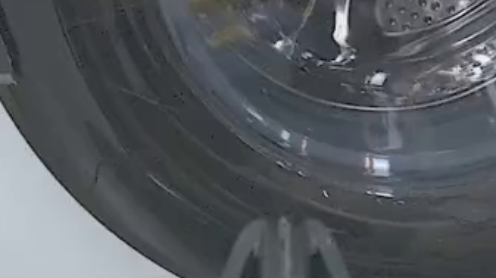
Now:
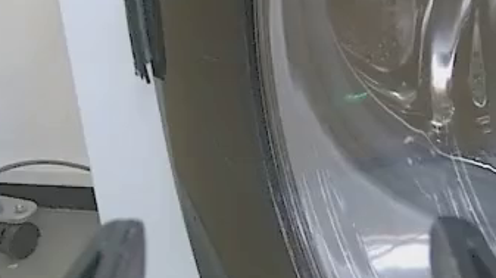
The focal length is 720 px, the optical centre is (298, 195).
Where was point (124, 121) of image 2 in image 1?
out of view
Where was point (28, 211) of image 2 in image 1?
out of view
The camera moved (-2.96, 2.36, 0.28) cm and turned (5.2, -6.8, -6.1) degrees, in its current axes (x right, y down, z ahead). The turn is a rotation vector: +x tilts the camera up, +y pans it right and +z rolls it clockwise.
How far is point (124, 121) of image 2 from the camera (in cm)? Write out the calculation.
Same point in image 1: out of view, so can't triangulate
Estimated depth ≈ 45.6 cm
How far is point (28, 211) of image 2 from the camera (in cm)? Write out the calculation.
Same point in image 1: out of view, so can't triangulate
Estimated depth ≈ 106.5 cm
